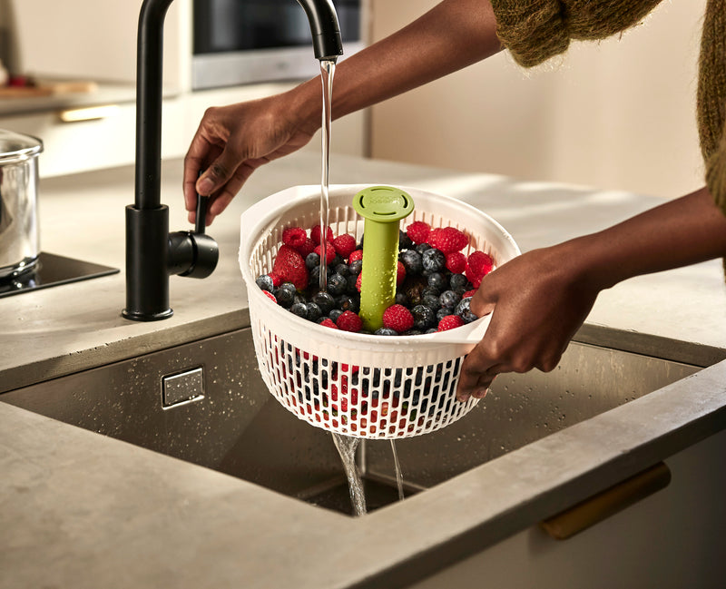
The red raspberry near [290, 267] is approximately 2.7 centimeters in width.
